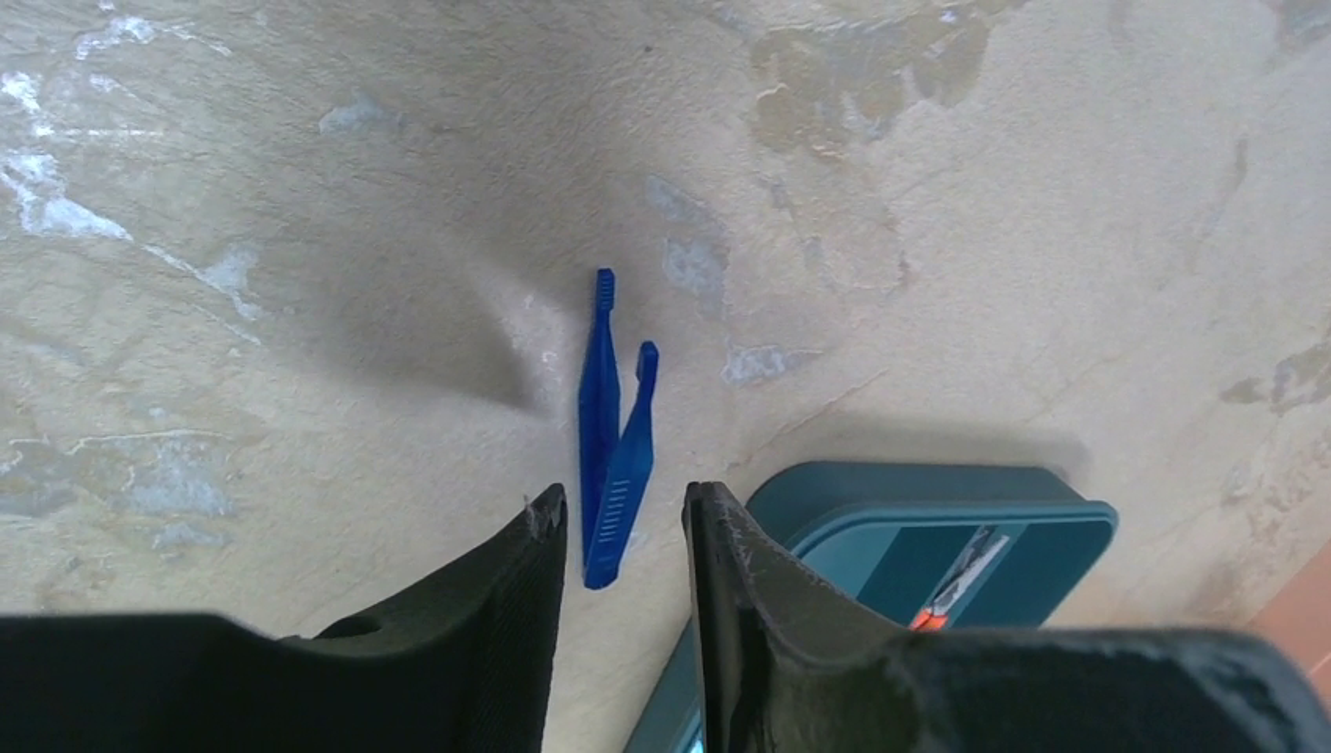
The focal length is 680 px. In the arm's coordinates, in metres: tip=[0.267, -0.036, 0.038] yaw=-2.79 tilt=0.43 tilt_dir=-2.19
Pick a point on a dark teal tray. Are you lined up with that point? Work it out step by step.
Dark teal tray: at (875, 521)
Going straight down, the gripper lands at: (608, 432)
Gap right in the image ≈ 0.069 m
Gap up in the image ≈ -0.034 m
Image right, in the arm's axes = (cos(yaw), sin(yaw)) = (cos(-2.79), sin(-2.79)) = (-0.939, -0.344)
Image up, in the arm's axes = (-sin(yaw), cos(yaw)) = (0.344, -0.939)
Move = gap right × image right + gap up × image up = 0.069 × (-0.939, -0.344) + (-0.034) × (0.344, -0.939) = (-0.076, 0.008) m
Target = tip + move = (0.267, -0.036) + (-0.076, 0.008) = (0.191, -0.028) m
Distance to move = √((-0.076)² + 0.008²) = 0.076 m
Lined up (within 0.02 m)? 0.076 ≥ 0.02, so no
